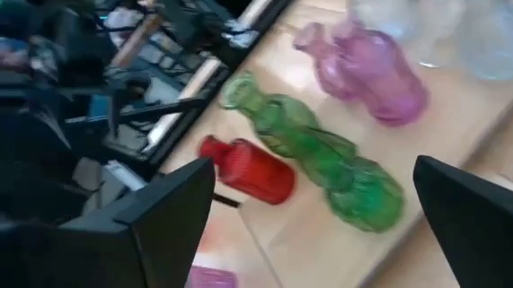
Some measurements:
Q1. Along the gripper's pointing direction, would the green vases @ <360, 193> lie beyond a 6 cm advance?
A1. Yep.

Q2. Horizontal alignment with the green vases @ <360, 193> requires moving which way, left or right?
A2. right

